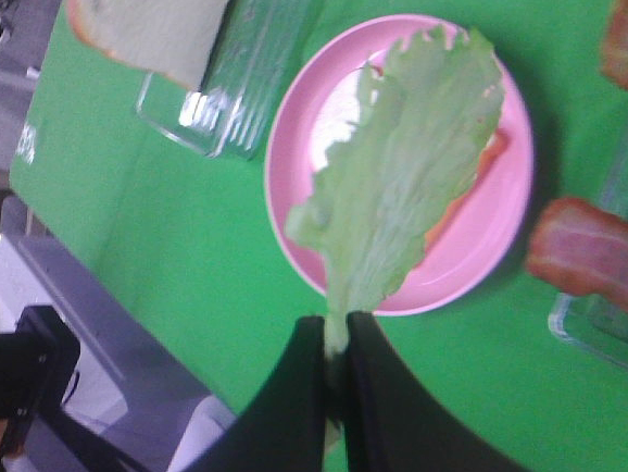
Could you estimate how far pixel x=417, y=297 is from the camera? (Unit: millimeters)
about 358mm
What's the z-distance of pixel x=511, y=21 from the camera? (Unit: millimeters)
about 351mm
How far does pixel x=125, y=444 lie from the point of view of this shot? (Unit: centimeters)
about 108.0cm
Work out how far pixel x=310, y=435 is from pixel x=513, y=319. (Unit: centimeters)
about 29.0cm
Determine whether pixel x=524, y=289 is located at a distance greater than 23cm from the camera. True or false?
true
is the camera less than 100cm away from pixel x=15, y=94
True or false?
false
